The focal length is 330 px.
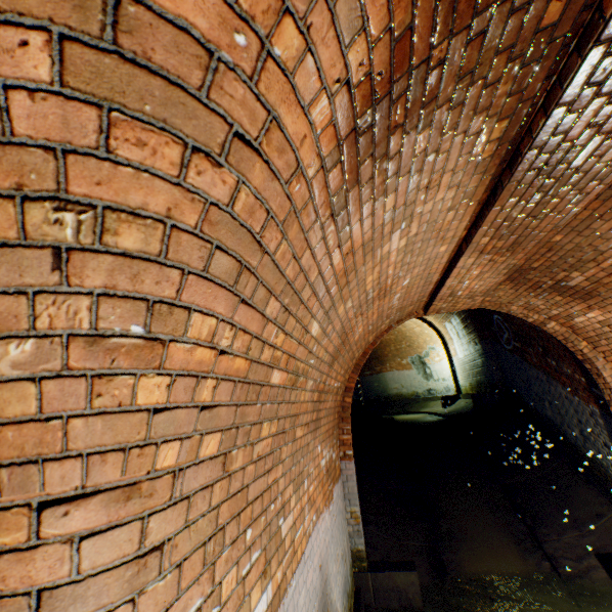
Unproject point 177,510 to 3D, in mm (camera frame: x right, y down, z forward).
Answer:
(-382, 606, 947)

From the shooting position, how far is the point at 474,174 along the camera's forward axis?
230 centimetres

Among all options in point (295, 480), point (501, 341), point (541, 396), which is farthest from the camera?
point (501, 341)

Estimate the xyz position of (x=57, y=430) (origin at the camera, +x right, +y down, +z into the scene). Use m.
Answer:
(-0.56, 0.28, 0.71)

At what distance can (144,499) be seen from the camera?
0.83m

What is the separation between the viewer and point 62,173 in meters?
0.65

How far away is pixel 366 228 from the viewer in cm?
197

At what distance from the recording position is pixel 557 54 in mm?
1577

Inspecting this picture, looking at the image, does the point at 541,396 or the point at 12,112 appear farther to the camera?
the point at 541,396

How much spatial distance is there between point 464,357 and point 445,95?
13.3 meters

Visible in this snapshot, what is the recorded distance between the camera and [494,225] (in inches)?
115

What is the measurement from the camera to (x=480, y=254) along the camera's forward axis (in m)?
3.50

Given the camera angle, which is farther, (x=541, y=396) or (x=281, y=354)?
(x=541, y=396)

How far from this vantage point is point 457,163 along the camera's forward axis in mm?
2065

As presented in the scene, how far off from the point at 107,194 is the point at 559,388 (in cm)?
867

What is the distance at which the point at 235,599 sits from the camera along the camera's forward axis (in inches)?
51.7

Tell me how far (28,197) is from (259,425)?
1.30 metres

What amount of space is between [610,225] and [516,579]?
18.3 ft

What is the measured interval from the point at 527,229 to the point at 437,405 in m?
14.7

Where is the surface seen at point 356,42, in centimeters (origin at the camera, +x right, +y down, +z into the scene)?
(14, -75, 96)

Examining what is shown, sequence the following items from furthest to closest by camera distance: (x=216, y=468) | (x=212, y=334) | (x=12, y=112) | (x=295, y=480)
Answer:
(x=295, y=480) → (x=216, y=468) → (x=212, y=334) → (x=12, y=112)

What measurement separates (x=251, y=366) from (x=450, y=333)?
560 inches
